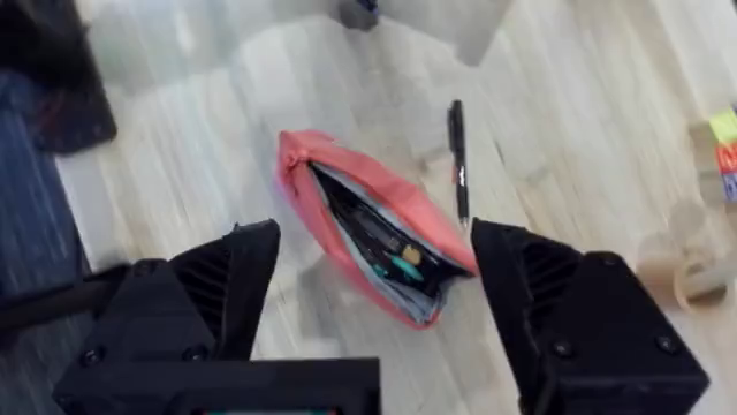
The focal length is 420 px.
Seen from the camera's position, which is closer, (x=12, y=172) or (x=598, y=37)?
(x=598, y=37)

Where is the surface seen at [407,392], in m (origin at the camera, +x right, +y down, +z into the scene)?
(0.035, 0.200, 0.441)

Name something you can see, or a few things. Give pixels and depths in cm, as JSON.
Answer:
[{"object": "pink bag", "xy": [369, 235], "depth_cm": 42.6}]

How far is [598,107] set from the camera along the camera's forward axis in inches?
18.34

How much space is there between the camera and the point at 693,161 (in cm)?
46.5

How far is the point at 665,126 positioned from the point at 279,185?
0.43 meters

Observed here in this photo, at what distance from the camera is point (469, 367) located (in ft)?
1.46

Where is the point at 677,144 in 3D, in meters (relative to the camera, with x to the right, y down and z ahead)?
(0.337, -0.063, 0.466)

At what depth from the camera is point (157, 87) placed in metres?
0.45

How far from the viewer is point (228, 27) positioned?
457mm

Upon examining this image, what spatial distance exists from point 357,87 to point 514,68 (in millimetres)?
174

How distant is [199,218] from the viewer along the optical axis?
1.470 feet

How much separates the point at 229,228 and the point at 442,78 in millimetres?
281

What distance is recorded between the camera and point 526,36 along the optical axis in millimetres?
467

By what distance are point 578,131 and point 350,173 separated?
0.27m

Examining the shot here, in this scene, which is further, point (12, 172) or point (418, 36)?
point (12, 172)

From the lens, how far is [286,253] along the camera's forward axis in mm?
448
